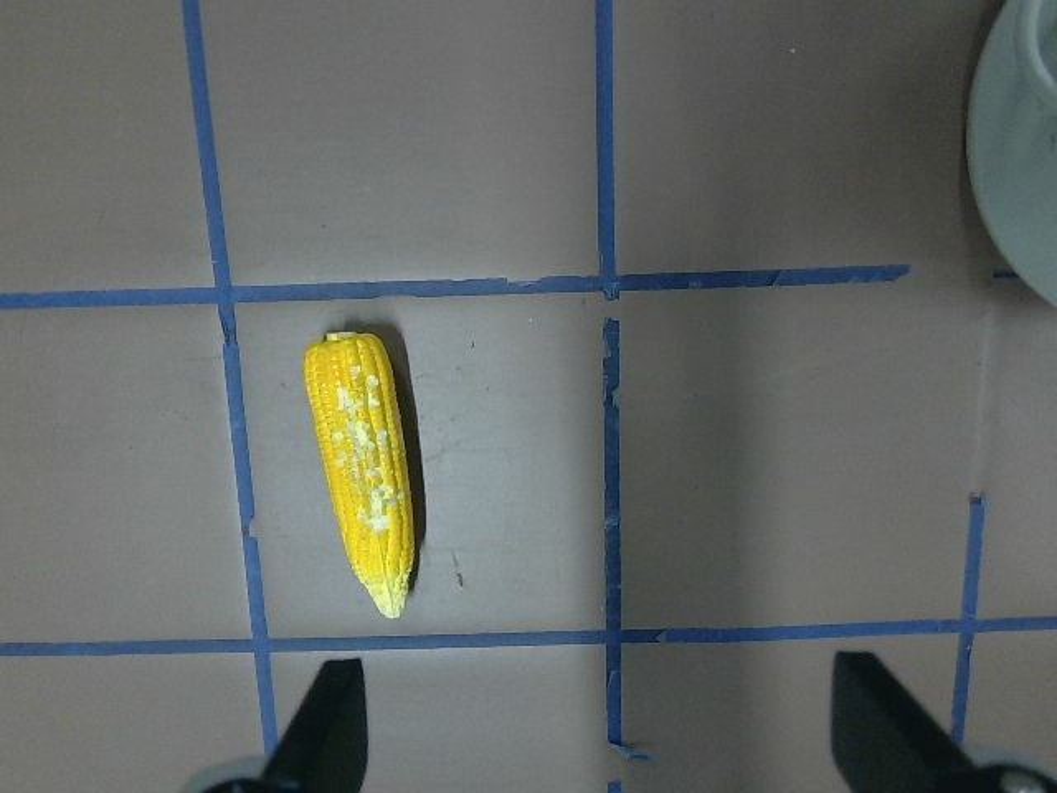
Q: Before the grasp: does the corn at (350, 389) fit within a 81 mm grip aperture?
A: yes
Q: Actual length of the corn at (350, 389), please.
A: Roughly 19 cm.
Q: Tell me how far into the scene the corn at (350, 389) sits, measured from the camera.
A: Roughly 45 cm.
